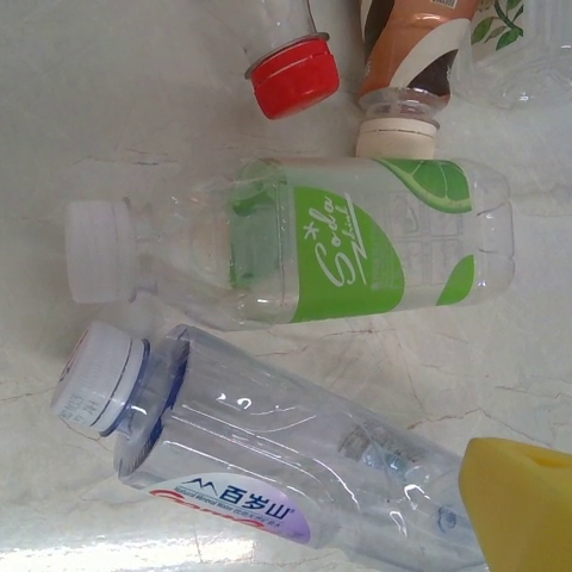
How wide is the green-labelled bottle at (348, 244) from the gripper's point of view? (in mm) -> About 51 millimeters.
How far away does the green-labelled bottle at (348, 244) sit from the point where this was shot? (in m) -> Looks like 0.146 meters.
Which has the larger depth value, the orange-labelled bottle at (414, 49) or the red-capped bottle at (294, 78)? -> That would be the orange-labelled bottle.
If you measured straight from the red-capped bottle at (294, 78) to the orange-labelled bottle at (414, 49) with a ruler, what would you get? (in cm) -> roughly 6.2 centimeters
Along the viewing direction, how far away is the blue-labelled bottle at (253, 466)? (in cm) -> About 14.1 centimeters.
